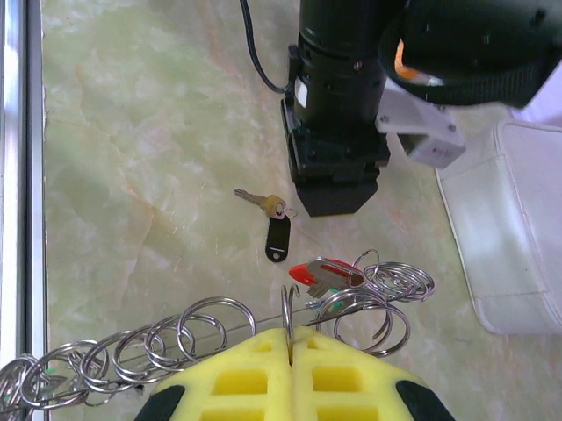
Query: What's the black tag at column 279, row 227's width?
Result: 0.021m
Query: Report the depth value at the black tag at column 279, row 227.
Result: 0.326m
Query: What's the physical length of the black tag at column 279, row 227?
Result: 0.040m
